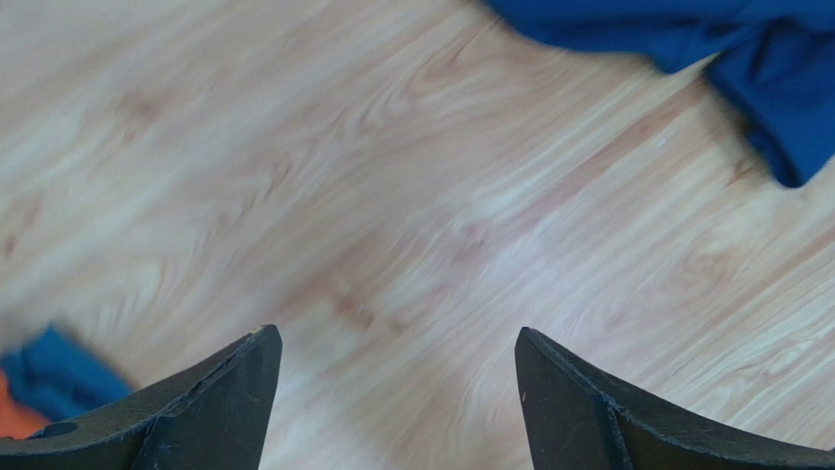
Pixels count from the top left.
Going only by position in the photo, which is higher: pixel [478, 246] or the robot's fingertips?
pixel [478, 246]
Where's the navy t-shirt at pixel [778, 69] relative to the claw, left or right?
right
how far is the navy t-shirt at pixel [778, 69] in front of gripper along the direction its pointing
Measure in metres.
0.237 m
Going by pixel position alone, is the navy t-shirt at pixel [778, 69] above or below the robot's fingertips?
above
